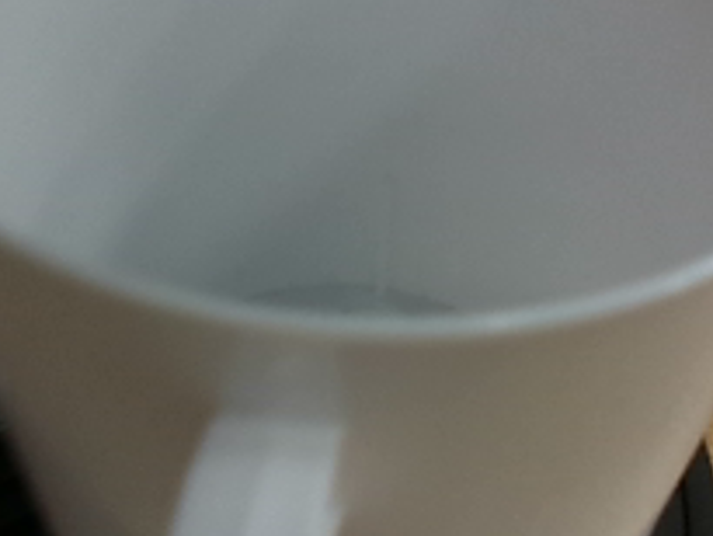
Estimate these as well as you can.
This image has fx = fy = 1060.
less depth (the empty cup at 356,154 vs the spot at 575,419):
the spot at 575,419
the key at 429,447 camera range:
no key visible
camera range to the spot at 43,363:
65 mm
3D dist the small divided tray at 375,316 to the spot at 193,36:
not in this picture
